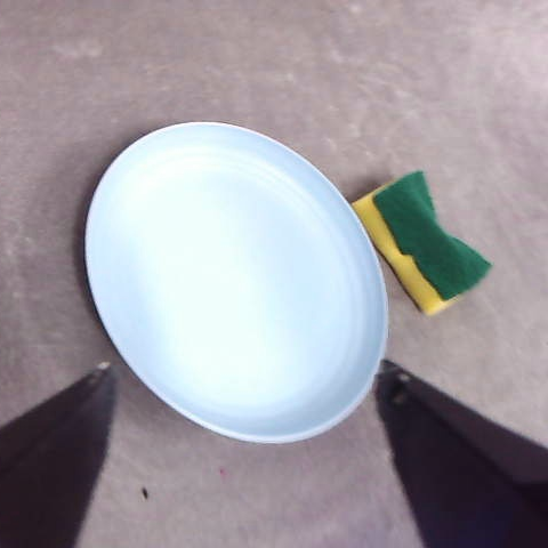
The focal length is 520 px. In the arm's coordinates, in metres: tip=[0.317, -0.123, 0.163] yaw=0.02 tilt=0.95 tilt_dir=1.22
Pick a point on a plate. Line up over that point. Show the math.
Plate: at (233, 277)
Where the gripper would land: (104, 467)
Gap right in the image ≈ 0.064 m
Gap up in the image ≈ 0.116 m
Image right, in the arm's axes = (cos(yaw), sin(yaw)) = (cos(0.02), sin(0.02)) = (1.000, 0.020)
Image up, in the arm's axes = (-sin(yaw), cos(yaw)) = (-0.020, 1.000)
Move = gap right · image right + gap up · image up = 0.064 · (1.000, 0.020) + 0.116 · (-0.020, 1.000) = (0.062, 0.117) m
Target = tip + move = (0.317, -0.123) + (0.062, 0.117) = (0.379, -0.006) m
Length of the move = √(0.062² + 0.117²) = 0.132 m
Already lined up (within 0.02 m)? 0.132 ≥ 0.02, so no
